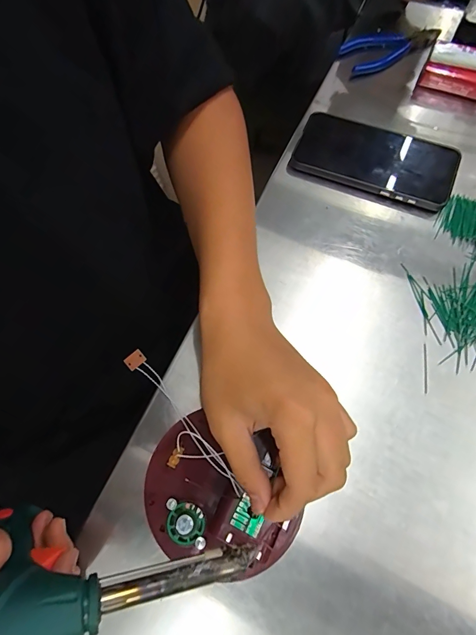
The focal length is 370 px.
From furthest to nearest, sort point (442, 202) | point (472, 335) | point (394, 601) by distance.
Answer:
point (442, 202)
point (472, 335)
point (394, 601)

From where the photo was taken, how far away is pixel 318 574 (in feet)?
0.90

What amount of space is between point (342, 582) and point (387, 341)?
7.58 inches

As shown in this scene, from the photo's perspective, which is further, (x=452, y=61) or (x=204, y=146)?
(x=452, y=61)

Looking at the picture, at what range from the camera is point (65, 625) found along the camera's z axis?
181 mm

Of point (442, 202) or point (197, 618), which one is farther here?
point (442, 202)

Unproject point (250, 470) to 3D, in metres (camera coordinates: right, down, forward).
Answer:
(0.009, 0.102, 0.247)

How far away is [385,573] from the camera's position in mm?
270

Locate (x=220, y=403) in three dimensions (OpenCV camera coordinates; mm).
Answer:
(-11, 57, 243)

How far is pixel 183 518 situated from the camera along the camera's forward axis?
27.3 centimetres

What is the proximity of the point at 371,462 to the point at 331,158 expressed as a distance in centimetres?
29.7

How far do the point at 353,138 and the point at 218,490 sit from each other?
37.0 cm

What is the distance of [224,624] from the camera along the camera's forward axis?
265 mm

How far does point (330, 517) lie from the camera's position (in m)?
0.28

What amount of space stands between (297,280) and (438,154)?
7.98 inches

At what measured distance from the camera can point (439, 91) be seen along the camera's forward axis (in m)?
0.43

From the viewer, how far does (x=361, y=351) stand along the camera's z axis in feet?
1.08

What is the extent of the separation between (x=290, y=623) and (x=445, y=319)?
274mm

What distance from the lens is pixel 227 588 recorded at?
271mm

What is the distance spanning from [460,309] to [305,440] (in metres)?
0.22

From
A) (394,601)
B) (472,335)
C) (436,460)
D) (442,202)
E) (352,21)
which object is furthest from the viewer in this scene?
(352,21)

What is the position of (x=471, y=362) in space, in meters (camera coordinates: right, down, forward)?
(0.202, 0.039, 0.320)
